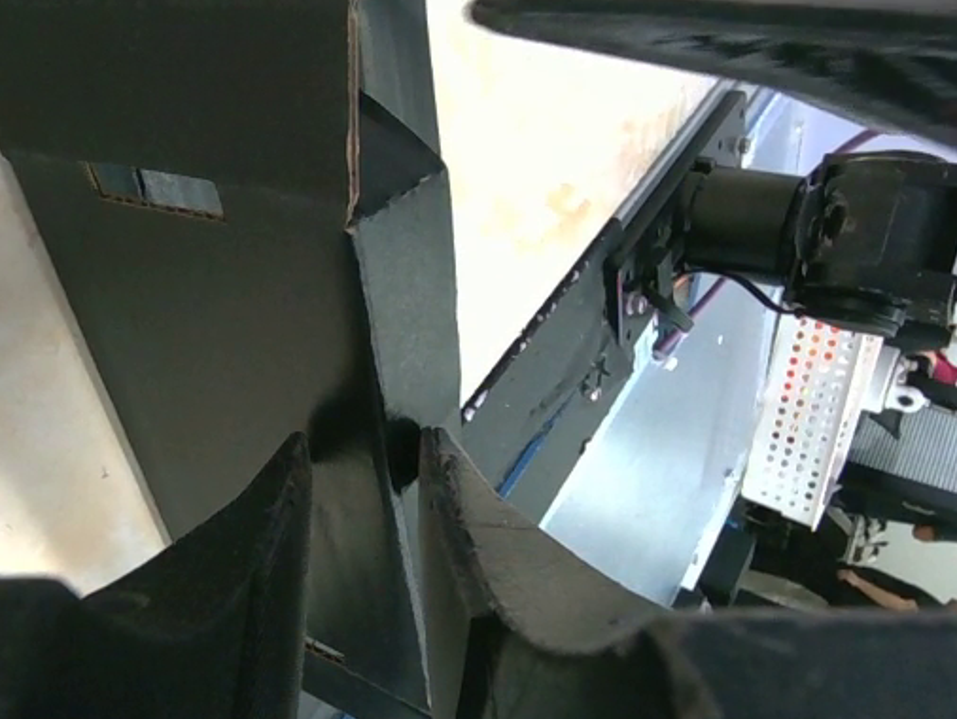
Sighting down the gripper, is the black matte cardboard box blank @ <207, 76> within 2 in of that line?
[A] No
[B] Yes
[A] No
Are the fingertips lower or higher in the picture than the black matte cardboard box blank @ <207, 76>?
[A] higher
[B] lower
[B] lower
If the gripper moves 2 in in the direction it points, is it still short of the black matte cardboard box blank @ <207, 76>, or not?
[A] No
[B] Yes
[A] No
